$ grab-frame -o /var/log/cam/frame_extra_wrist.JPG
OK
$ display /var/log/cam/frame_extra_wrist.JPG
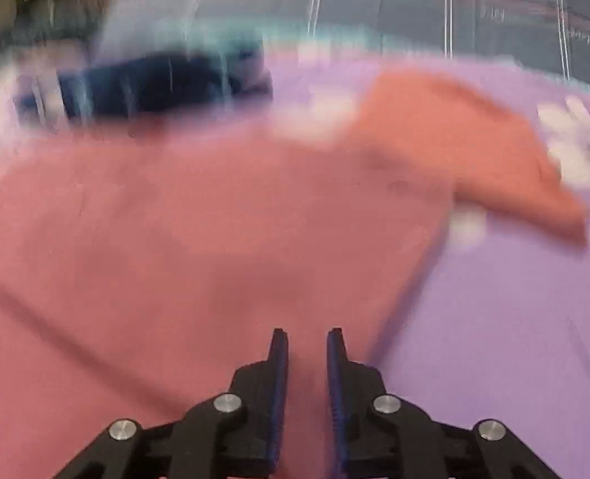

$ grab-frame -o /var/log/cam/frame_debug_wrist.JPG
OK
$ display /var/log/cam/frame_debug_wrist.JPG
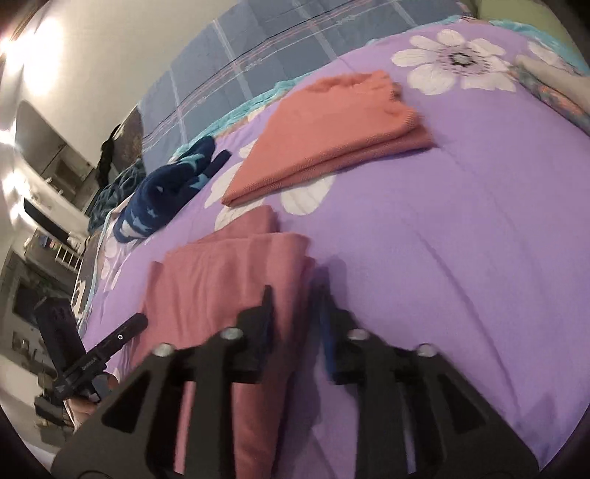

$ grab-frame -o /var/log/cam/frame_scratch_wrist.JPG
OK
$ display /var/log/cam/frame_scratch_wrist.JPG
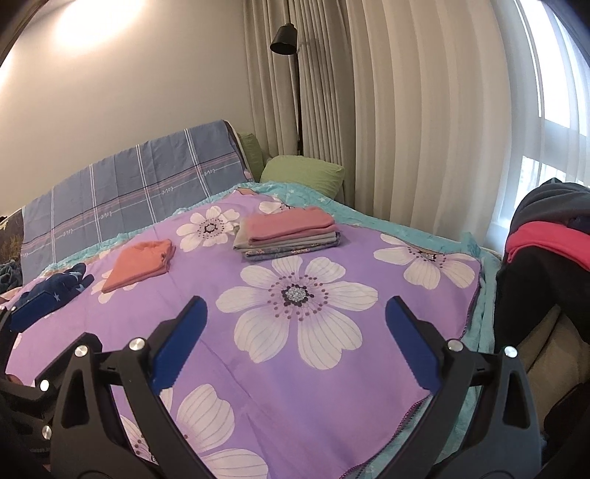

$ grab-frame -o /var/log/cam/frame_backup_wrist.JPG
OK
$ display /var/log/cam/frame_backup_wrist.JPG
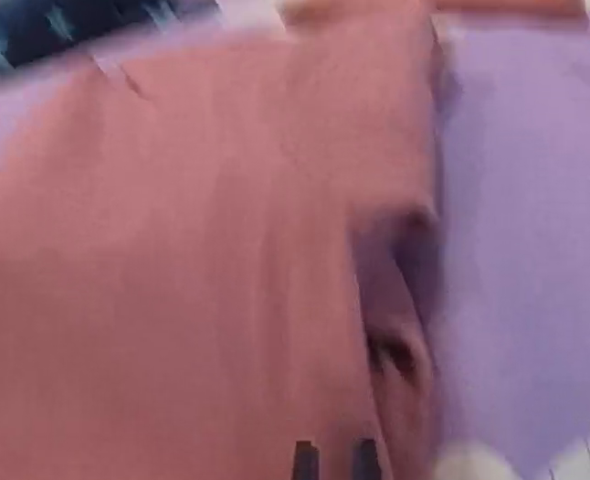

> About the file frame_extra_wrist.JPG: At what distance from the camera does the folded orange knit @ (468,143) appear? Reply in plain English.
It's 230 mm away.
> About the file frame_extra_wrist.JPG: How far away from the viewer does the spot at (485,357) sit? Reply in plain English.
The camera is 125 mm from the spot at (485,357).
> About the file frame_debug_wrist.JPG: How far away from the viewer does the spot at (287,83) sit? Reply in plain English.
Somewhere near 583 mm.
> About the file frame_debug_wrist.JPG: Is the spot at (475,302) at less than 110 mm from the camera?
yes
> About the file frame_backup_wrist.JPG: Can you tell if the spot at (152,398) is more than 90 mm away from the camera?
yes
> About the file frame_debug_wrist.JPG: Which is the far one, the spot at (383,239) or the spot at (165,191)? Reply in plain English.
My answer is the spot at (165,191).
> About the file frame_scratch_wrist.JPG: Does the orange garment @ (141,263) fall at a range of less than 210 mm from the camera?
no
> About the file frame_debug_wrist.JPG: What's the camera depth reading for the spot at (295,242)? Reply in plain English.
That's 121 mm.
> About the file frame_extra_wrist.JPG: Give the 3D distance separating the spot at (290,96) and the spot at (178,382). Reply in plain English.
About 275 mm, straight-line.
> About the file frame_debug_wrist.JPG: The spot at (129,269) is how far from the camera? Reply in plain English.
Somewhere near 366 mm.
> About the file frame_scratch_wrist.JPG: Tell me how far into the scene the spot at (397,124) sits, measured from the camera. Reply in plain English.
Maybe 776 mm.
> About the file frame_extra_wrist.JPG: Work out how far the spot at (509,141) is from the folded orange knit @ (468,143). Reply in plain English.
Approximately 59 mm.
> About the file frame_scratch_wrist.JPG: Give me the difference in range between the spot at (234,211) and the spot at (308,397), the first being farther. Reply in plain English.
About 594 mm further away.
